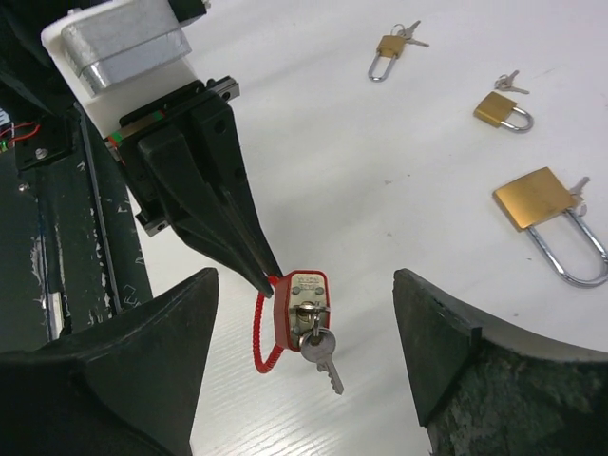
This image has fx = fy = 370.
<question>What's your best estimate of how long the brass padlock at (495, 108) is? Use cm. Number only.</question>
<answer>5.9</answer>
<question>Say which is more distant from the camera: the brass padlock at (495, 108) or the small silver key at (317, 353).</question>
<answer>brass padlock</answer>
